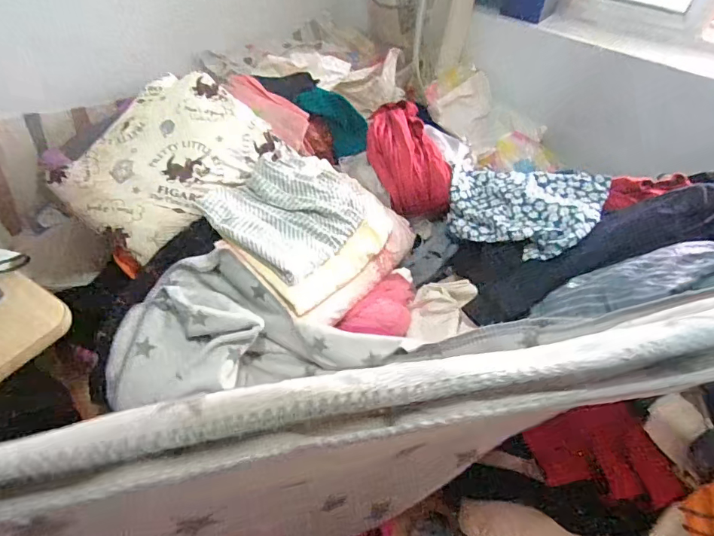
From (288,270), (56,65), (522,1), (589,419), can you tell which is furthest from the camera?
(522,1)

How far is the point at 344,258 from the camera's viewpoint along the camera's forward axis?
1023 millimetres

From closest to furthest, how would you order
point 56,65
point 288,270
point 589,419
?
point 589,419, point 288,270, point 56,65

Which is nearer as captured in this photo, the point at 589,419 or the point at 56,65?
the point at 589,419

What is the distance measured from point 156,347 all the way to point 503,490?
0.685 metres

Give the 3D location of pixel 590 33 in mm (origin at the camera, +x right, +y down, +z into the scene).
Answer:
(971, -974, 1827)

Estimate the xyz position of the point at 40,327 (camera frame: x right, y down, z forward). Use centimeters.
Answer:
(-56.2, 10.6, 78.1)

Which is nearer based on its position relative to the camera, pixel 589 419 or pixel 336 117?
pixel 589 419

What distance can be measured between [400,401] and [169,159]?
93.1 cm

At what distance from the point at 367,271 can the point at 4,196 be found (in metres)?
1.043

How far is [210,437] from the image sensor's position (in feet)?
0.773

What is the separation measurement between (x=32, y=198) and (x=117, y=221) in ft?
1.752

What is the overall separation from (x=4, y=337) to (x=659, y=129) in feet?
7.116

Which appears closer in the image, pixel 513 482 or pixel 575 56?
pixel 513 482

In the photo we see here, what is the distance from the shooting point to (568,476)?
712mm

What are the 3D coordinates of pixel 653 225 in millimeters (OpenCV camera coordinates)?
(634, -91, 941)

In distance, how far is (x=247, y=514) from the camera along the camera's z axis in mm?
613

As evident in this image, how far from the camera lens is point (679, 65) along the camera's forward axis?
5.336ft

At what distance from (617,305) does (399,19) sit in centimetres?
155.3

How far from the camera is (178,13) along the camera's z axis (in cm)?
179.6

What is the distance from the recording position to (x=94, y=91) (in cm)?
134.5

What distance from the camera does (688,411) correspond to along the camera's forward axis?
71.0cm

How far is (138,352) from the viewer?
85.7 cm
